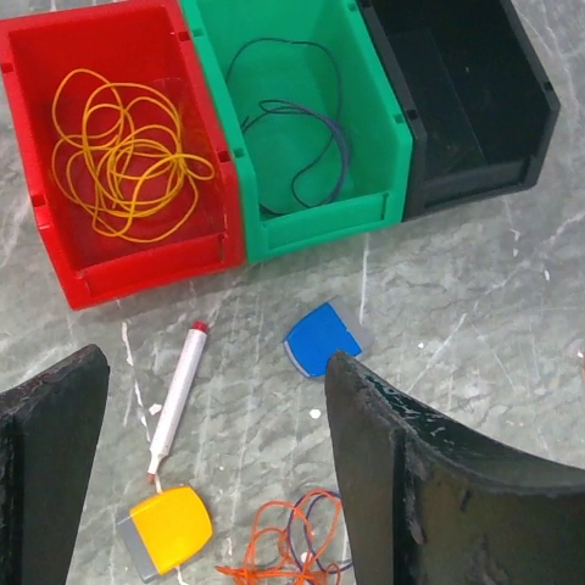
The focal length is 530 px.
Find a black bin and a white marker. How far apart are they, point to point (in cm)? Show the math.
Black bin: pixel (464, 98), depth ≈ 44.2 cm
White marker: pixel (176, 394), depth ≈ 35.6 cm
Difference across the image ≈ 33.1 cm
Depth difference = 44.2 − 35.6 = 8.6 cm
Total distance = √(difference across the image² + depth difference²) = √(33.1² + 8.6²) = 34.2 cm
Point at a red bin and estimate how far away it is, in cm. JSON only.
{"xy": [27, 73], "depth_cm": 34.5}
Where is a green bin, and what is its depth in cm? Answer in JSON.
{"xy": [386, 134], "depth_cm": 35.6}
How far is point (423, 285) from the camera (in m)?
0.41
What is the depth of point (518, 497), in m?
0.05
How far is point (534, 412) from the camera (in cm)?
39.8
